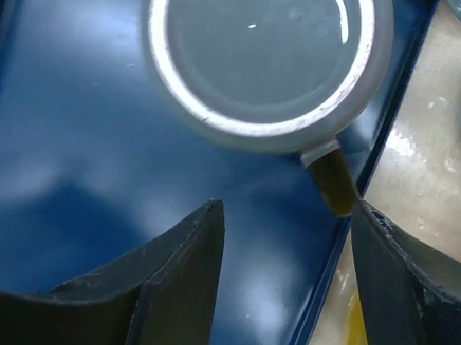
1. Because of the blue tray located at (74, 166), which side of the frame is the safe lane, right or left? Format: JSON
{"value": "right"}
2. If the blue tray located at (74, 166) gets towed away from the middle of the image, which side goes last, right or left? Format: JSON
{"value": "right"}
